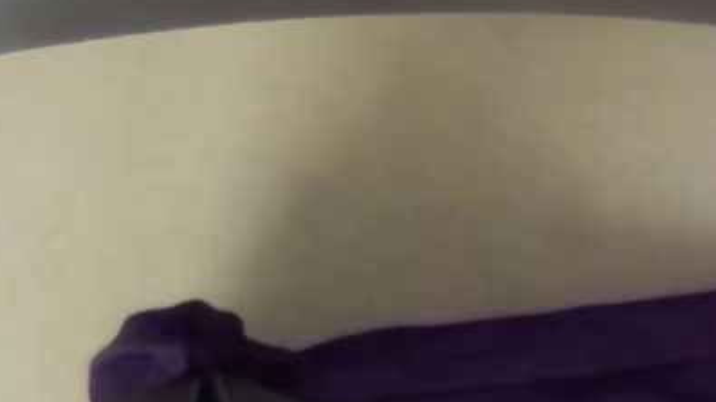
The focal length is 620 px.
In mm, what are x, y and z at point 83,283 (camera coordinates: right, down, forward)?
(-75, 23, 158)

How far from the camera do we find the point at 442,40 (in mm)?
204

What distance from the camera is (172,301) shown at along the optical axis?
15.9 centimetres

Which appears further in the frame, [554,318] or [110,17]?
[110,17]

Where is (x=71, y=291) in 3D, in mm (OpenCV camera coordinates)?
(-78, 25, 157)

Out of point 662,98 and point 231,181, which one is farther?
point 662,98

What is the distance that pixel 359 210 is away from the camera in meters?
0.18

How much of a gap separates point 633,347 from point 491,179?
0.07m

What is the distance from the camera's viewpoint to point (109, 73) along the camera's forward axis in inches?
7.37

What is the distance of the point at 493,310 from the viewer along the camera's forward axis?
16.8 centimetres

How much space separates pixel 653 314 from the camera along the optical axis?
6.75 inches

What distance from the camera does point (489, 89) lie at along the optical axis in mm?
197

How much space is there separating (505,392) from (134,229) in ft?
0.37

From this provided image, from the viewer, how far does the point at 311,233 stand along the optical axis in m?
0.17

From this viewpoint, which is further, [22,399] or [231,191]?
[231,191]

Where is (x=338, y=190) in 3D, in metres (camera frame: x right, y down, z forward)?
(-0.006, -0.003, 0.177)

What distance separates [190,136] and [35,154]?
0.05m

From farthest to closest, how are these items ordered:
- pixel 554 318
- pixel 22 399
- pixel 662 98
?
pixel 662 98 > pixel 554 318 > pixel 22 399

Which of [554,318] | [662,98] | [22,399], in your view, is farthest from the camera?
[662,98]

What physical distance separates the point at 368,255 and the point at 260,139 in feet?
0.15

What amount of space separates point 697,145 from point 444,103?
0.318 feet

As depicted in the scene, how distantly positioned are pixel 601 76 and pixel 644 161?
0.109ft

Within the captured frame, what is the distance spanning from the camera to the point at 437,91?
19.5 centimetres
